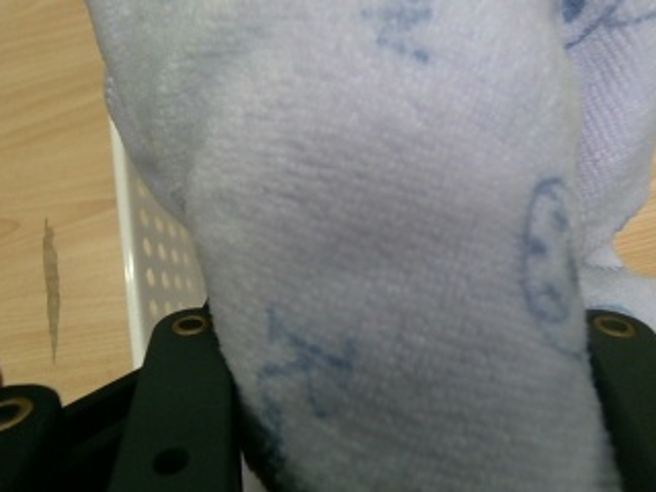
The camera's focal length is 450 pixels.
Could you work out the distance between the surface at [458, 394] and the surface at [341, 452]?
0.019 m
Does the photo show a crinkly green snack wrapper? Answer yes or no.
no
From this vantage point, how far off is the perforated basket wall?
The camera is 0.223 m from the perforated basket wall.
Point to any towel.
[386, 234]
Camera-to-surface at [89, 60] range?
0.310 m from the camera.
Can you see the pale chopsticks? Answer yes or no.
no
